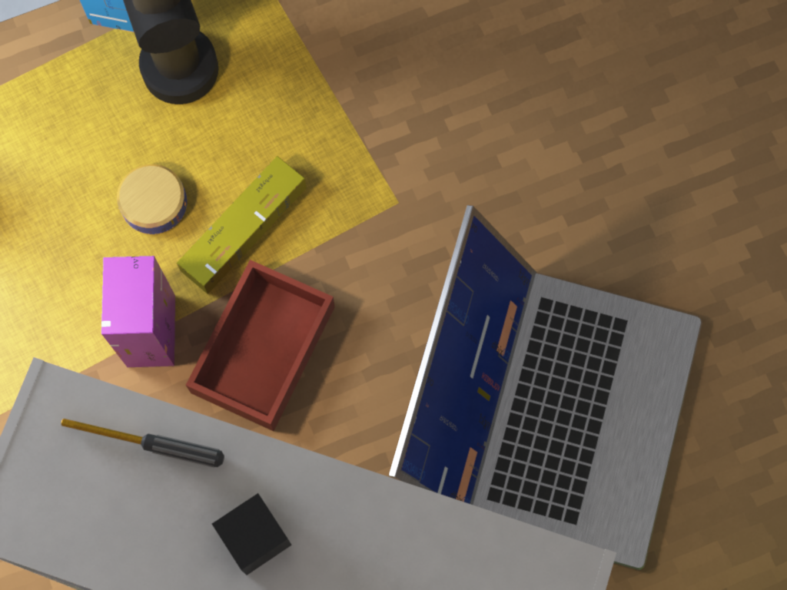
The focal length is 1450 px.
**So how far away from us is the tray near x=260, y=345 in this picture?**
Roughly 1.80 m from the viewpoint.

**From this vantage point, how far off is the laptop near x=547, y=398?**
It's about 1.77 m away.

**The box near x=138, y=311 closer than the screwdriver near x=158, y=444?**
No

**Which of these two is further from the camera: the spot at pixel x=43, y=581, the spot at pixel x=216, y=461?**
The spot at pixel x=43, y=581 is more distant.

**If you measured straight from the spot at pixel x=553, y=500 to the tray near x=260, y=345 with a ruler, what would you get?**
About 0.41 m.

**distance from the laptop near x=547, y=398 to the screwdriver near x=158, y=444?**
The distance is about 0.76 m.

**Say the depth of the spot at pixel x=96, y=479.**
Estimated at 1.11 m.

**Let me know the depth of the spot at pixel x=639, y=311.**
Approximately 1.81 m.

